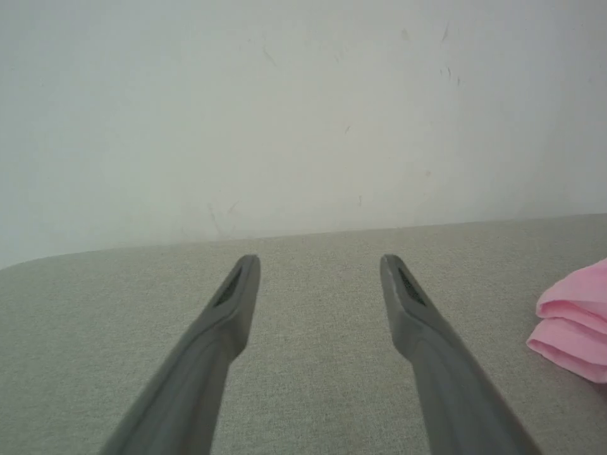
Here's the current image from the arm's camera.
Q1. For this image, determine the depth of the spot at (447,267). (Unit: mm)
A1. 337 mm

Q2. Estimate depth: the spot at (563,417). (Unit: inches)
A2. 7.3 in

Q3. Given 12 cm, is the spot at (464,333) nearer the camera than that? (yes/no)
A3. no

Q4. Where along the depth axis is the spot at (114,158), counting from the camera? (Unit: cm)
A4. 51.0 cm

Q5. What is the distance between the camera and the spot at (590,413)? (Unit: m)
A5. 0.184 m

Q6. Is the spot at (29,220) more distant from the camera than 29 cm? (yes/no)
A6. yes

